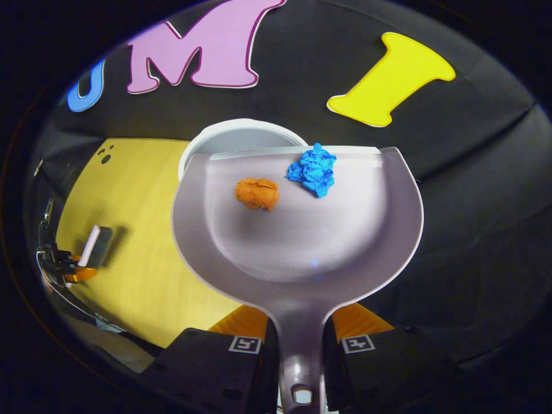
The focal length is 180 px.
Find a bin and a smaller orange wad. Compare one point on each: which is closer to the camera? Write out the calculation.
Bin: at (236, 140), depth ≈ 33.9 cm
Smaller orange wad: at (257, 193), depth ≈ 16.7 cm
Depths: 16.7 < 33.9
Answer: smaller orange wad
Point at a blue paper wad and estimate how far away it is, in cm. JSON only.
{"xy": [312, 171], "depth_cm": 16.3}
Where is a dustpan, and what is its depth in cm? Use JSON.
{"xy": [298, 241], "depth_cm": 16.1}
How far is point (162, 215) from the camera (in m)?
0.395
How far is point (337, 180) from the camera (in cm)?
17.2
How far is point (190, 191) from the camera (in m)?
0.153
